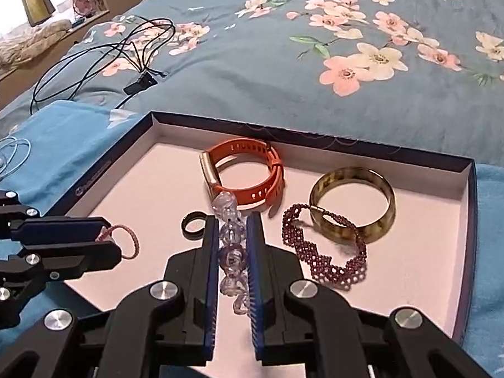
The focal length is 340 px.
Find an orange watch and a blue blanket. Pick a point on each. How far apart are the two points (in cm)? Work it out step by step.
Orange watch: pixel (266, 192), depth ≈ 24.7 cm
Blue blanket: pixel (421, 34), depth ≈ 59.2 cm
Offset in the image plane ≈ 44.4 cm
Depth offset = 59.2 - 24.7 = 34.5 cm
Distance = sqrt(offset in the image plane^2 + depth offset^2) = sqrt(44.4^2 + 34.5^2) = 56.2 cm
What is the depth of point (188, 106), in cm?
52.3
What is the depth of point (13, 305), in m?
0.113
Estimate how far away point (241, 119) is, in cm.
48.4
